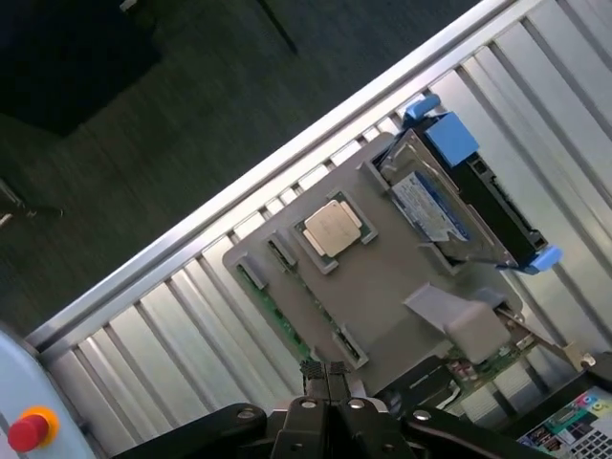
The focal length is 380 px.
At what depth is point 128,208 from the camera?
1.241 meters

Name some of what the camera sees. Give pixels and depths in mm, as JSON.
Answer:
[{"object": "ram", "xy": [284, 320], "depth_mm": 355}, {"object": "holder", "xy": [382, 286], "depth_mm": 362}, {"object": "square silver processor", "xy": [333, 226], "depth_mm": 352}]

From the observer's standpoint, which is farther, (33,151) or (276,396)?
(33,151)

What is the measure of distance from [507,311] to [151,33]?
1.402 meters

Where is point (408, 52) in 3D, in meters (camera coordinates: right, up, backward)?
(0.342, 0.601, -1.235)

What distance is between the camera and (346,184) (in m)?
0.367

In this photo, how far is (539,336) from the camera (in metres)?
0.263

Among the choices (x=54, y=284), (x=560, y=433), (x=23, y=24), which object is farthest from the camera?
(x=54, y=284)

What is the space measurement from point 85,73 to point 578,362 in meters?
1.332

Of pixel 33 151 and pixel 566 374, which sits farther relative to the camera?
pixel 33 151

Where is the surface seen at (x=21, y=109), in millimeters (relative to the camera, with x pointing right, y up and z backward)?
(-817, 358, -1072)

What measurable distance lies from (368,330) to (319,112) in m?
1.001

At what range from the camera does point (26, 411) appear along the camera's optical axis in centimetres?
34.7

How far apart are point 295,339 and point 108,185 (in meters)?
1.140

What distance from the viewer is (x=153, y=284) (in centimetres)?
37.9

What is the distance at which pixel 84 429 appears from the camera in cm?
36.5

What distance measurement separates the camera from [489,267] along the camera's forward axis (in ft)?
1.182

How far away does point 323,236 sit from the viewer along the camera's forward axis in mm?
352
